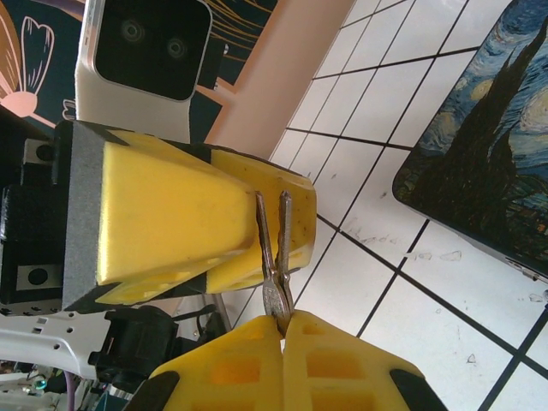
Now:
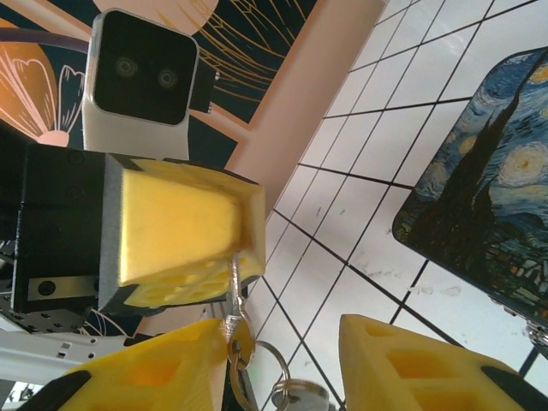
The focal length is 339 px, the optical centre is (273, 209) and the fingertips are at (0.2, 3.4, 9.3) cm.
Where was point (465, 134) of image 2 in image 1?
[478, 78]
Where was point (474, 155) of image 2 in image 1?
[490, 100]
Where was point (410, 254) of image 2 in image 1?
[409, 217]
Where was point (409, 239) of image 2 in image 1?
[413, 198]
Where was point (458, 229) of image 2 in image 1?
[471, 184]
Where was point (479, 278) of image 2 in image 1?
[498, 239]
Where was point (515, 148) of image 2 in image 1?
[542, 89]
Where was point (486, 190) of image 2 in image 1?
[505, 139]
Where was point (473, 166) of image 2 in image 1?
[489, 113]
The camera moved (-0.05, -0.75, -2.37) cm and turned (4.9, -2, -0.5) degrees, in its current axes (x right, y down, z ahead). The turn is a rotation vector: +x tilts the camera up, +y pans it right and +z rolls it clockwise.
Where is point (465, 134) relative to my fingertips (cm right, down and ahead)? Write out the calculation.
Same point in image 1: (478, 78)
Lens distortion: small
With the camera's turn undone = (478, 78) rotated by (-4.9, 2, 0.5) degrees = (489, 110)
Disparity in x = 489 − 465 = 24 px
Pixels from centre = 489 − 273 = 216 px
Depth = (focal length × move right − pixels from centre × move ahead) / disparity = (339 × (-0.05) − 216 × (-2.37)) / 24 = (-16.95 − (-511.92)) / 24 = 494.97 / 24 = 20.6 cm
Right of the camera = (x − centre x) × depth / focal length = (465 − 273) × 20.6 / 339 = 11.7 cm
Down from the camera = (y − centre y) × depth / focal length = (134 − 209) × 20.6 / 339 = -4.6 cm
From the fingertips = (right, down, depth) − fingertips = (11.7, -4.6, 20.6) − (0.2, 3.4, 9.3) = (11.5, -8.0, 11.3) cm
Is that point where the fingertips would close? no
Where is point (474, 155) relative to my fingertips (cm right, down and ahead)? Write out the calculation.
Same point in image 1: (490, 100)
Lens distortion: small
With the camera's turn undone = (490, 100) rotated by (-4.9, 2, 0.5) degrees = (503, 131)
Disparity in x = 503 − 474 = 29 px
Pixels from centre = 503 − 273 = 230 px
Depth = (focal length × move right − pixels from centre × move ahead) / disparity = (339 × (-0.05) − 230 × (-2.37)) / 29 = (-16.95 − (-545.1)) / 29 = 528.15 / 29 = 18.2 cm
Right of the camera = (x − centre x) × depth / focal length = (474 − 273) × 18.2 / 339 = 10.8 cm
Down from the camera = (y − centre y) × depth / focal length = (155 − 209) × 18.2 / 339 = -2.9 cm
From the fingertips = (right, down, depth) − fingertips = (10.8, -2.9, 18.2) − (0.2, 3.4, 9.3) = (10.6, -6.3, 8.9) cm
Is that point where the fingertips would close? no
